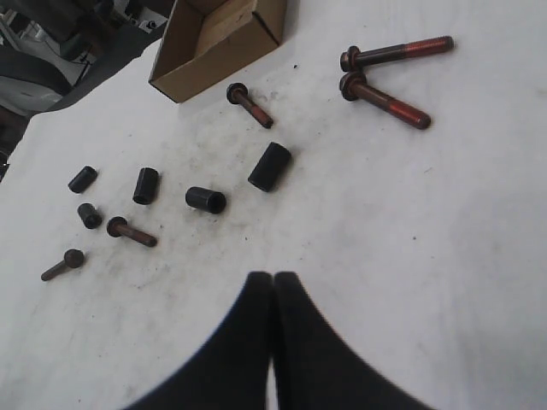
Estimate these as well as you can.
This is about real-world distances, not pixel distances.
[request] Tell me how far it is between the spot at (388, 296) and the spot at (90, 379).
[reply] 25.0 centimeters
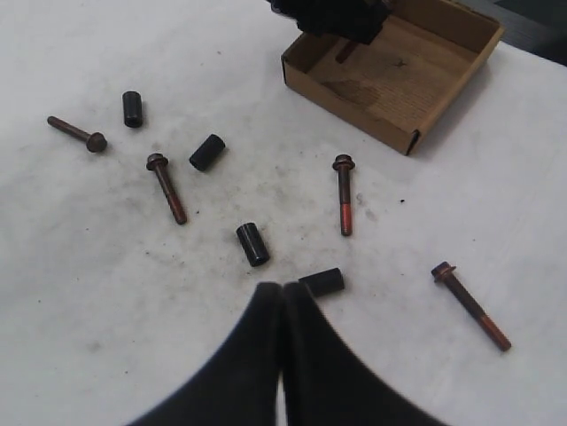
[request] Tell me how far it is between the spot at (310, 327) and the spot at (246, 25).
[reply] 46.8 centimeters
